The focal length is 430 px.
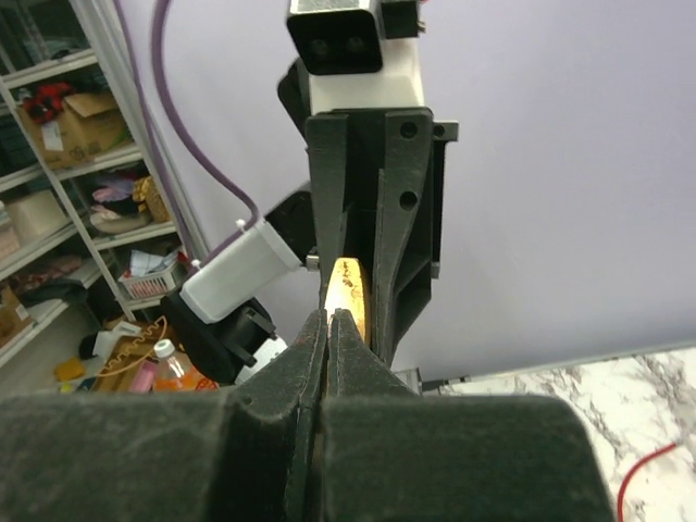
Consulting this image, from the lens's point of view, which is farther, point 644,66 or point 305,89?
point 644,66

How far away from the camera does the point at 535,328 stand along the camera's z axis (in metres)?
0.761

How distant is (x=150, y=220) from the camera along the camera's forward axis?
1.742 m

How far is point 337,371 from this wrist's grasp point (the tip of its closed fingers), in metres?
0.059

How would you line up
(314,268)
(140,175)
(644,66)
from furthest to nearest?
(140,175)
(644,66)
(314,268)

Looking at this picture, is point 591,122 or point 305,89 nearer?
point 305,89

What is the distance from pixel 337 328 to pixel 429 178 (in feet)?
0.333

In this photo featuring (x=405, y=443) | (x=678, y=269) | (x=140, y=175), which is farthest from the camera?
(x=140, y=175)

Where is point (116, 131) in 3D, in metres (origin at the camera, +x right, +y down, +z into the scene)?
(-0.927, -0.524, 1.675)

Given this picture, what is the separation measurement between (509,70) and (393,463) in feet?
2.086

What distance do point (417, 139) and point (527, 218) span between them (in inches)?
21.09

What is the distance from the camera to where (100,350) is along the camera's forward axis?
198.4 cm

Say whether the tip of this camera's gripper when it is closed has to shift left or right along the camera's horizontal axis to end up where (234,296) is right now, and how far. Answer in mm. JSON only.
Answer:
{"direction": "left", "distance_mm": 112}

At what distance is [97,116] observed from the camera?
1.594m

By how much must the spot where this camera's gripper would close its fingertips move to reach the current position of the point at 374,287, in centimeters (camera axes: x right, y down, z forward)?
(1.6, -1.0, 2.9)

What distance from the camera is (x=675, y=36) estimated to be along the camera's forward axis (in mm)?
544

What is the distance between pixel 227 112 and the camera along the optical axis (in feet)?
1.988

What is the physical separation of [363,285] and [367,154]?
7.5 centimetres

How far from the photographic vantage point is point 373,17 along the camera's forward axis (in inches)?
6.99

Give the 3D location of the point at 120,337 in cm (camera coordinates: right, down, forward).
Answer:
(-106.9, 34.4, 196.3)

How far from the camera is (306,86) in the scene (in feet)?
0.900

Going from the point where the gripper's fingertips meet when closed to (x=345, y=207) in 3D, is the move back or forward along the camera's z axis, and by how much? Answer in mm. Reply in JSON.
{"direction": "forward", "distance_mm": 49}

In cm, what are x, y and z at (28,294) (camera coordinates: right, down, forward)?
(-137.3, 13.1, 179.9)

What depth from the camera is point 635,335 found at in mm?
759

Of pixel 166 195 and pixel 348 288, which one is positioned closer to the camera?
pixel 348 288

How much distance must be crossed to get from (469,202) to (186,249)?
0.450 metres

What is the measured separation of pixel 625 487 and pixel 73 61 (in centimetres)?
190.4
